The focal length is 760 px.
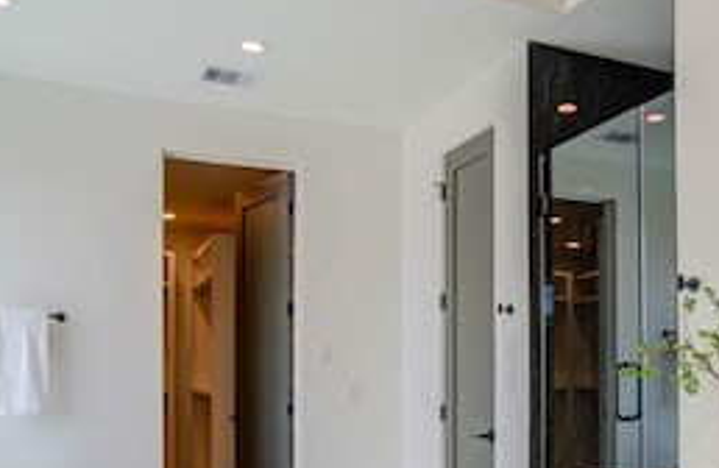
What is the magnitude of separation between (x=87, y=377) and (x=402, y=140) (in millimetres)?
2330

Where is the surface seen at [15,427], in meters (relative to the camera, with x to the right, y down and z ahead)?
(-1.74, 1.03, 4.08)

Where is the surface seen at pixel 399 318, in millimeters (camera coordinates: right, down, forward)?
(272, 552, 4770)

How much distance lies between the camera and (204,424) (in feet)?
24.3

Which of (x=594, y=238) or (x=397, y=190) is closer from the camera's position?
(x=594, y=238)

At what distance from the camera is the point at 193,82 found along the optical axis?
4.34 m

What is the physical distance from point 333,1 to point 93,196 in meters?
1.86

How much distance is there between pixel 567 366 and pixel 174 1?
7.38 feet

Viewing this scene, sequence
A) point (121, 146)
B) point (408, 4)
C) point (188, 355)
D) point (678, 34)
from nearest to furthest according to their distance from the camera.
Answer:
1. point (678, 34)
2. point (408, 4)
3. point (121, 146)
4. point (188, 355)

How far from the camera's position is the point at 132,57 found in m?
4.03

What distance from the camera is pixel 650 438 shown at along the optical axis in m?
3.16

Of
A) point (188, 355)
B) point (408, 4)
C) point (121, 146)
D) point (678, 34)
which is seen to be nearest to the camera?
point (678, 34)

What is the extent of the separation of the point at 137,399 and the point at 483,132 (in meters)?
2.35

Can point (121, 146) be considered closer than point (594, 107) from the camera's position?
No

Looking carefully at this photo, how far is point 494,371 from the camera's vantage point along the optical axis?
3.66 metres

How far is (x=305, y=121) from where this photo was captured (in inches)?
191

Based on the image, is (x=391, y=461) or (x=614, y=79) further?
(x=391, y=461)

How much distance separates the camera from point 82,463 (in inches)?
163

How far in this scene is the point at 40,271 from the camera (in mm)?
4266

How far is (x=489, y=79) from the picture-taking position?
3.99m

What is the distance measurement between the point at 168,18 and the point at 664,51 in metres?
2.21

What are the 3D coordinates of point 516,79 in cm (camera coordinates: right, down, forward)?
(77, -71, 370)

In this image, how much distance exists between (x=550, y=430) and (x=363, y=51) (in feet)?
6.49
